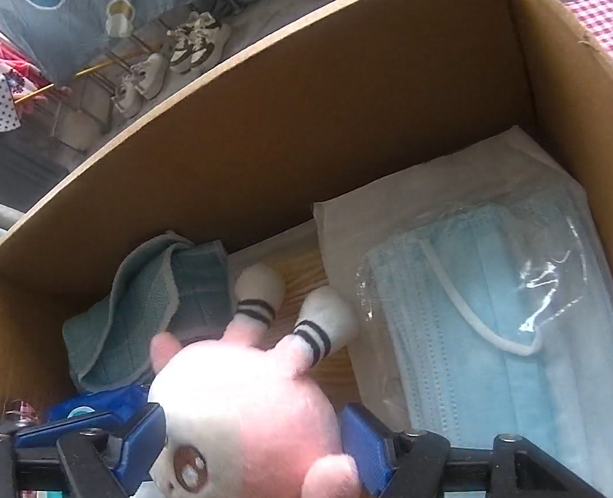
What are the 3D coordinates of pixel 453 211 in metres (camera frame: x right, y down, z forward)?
(0.061, -0.017, 0.173)

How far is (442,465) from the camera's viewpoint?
0.272ft

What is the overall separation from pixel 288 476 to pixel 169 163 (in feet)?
0.472

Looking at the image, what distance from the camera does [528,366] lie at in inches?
5.39

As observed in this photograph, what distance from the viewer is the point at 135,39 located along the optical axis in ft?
4.937

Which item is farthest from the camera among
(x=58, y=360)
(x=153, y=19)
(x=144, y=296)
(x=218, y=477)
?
(x=153, y=19)

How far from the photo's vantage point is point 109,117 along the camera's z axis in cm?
163.0

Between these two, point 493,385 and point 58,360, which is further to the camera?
point 58,360

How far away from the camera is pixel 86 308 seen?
0.969 feet

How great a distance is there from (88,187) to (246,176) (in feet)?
0.269

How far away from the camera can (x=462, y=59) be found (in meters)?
0.152

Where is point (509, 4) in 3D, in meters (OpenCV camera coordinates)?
(0.076, -0.091, 0.129)

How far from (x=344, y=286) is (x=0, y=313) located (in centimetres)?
24.4

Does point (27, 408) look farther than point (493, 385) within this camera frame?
Yes

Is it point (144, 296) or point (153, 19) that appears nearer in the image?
point (144, 296)

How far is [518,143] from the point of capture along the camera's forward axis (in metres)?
0.171

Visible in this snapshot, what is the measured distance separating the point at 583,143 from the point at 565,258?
0.042m

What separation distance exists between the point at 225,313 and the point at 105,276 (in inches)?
3.73

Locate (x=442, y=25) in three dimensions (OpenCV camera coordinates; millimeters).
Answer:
(52, -83, 141)

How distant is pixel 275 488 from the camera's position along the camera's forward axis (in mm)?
123

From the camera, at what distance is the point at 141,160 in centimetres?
19.0

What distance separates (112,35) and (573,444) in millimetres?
1788

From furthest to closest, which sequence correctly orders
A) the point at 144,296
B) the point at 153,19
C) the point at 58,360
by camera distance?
the point at 153,19 → the point at 58,360 → the point at 144,296
